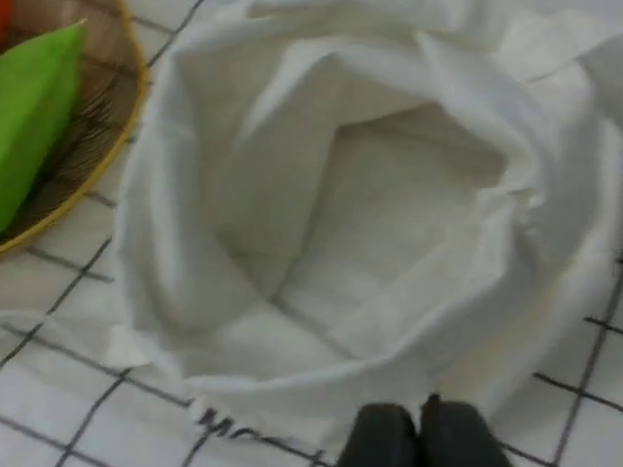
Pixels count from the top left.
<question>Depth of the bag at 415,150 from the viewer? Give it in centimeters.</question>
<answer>51.6 cm.</answer>
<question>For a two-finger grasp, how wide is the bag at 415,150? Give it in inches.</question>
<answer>8.2 in.</answer>
